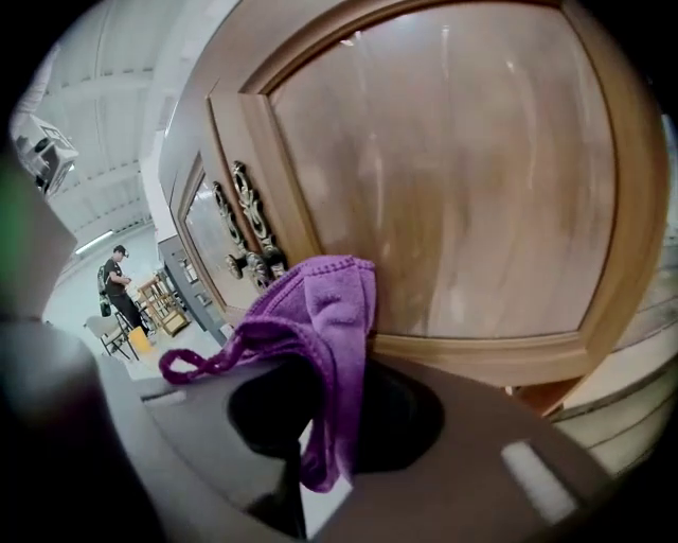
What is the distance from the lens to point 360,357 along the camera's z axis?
0.246 ft

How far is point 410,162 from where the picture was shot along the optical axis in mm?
58

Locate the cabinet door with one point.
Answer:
(455,179)

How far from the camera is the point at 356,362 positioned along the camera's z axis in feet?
0.24

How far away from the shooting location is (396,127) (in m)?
0.05

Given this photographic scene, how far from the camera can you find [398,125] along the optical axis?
2.07 inches

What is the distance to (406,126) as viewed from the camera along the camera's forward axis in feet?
0.17

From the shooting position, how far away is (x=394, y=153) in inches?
2.36
